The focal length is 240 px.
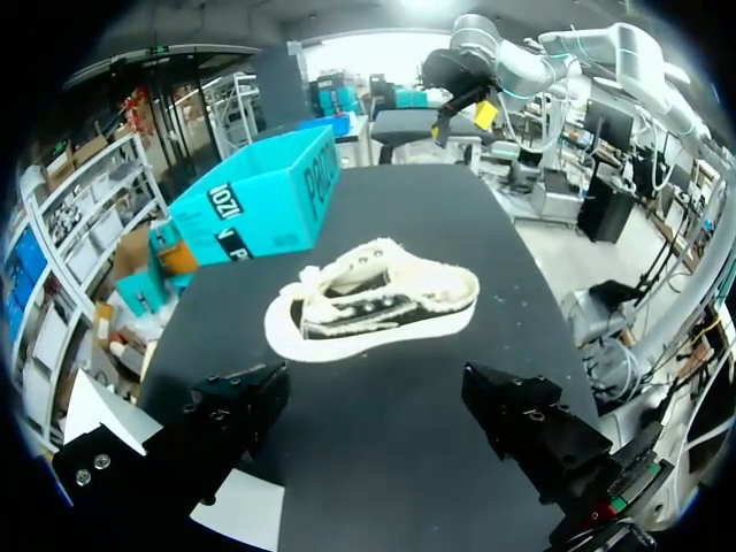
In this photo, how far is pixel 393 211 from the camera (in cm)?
49.3

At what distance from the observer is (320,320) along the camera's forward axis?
0.23m

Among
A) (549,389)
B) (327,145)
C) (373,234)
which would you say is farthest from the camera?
(327,145)

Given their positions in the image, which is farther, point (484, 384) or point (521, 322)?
point (521, 322)

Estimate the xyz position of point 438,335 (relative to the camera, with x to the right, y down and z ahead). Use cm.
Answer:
(7.7, 6.3, 28.2)

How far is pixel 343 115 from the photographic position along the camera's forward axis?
3.926 ft

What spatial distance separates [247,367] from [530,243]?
1815 mm

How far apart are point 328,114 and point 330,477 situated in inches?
78.22

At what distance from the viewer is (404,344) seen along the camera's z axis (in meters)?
0.28

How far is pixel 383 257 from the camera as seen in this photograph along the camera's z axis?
26.2 centimetres

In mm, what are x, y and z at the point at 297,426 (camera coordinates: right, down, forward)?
(-84, 155, 222)

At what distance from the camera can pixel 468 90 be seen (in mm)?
271

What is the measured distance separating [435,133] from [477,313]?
0.928 feet

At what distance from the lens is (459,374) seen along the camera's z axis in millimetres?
248

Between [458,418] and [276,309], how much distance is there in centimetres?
23.1

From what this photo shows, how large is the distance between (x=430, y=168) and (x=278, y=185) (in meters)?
0.50

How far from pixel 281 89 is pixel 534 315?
1.76 meters

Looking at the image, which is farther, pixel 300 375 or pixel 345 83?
pixel 345 83

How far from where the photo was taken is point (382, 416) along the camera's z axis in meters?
0.23

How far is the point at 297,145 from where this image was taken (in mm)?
623

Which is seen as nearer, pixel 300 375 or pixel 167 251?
pixel 300 375

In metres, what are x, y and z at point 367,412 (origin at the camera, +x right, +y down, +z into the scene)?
(-0.008, 0.135, 0.230)

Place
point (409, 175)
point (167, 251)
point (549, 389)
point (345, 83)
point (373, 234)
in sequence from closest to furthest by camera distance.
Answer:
point (549, 389) → point (373, 234) → point (409, 175) → point (167, 251) → point (345, 83)
